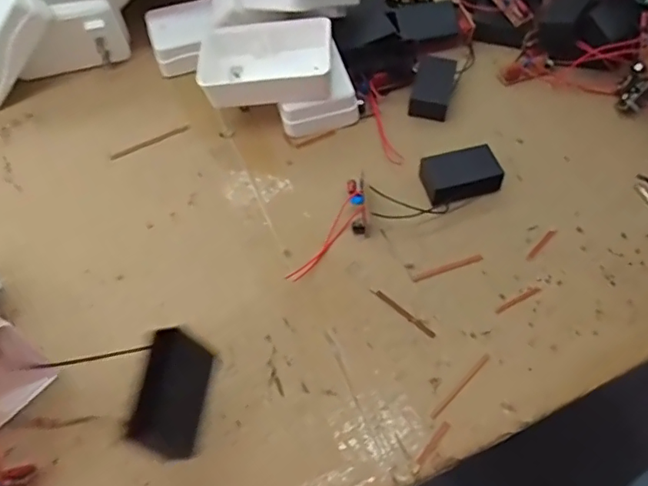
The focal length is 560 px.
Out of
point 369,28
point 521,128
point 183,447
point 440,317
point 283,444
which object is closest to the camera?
point 183,447

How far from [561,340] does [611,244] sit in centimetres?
7.8

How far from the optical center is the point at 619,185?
0.365m

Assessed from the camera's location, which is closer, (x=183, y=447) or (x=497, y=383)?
(x=183, y=447)

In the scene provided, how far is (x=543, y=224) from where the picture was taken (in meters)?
0.352

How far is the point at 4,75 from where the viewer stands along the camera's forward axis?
0.420 m

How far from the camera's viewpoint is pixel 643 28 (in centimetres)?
38.8

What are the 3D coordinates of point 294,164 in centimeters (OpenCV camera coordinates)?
(-2.0, -5.4, 39.2)

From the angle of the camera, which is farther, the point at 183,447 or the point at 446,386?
the point at 446,386

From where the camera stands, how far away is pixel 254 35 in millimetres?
406

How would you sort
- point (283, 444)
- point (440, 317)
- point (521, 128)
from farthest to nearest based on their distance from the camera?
1. point (521, 128)
2. point (440, 317)
3. point (283, 444)

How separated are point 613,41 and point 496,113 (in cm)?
10.5

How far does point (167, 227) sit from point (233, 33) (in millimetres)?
149

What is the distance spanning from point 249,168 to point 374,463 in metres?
0.212

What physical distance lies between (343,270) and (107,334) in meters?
0.141

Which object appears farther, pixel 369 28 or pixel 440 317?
pixel 369 28

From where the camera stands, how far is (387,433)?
0.948 feet

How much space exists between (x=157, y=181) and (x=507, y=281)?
24.1 centimetres

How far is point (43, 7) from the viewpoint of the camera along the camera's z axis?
15.92 inches

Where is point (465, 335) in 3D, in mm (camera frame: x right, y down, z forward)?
(81, 53, 316)

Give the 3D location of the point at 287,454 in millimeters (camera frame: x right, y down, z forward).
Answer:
(-18, 107, 285)

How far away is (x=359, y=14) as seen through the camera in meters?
0.457

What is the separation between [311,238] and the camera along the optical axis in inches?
14.03
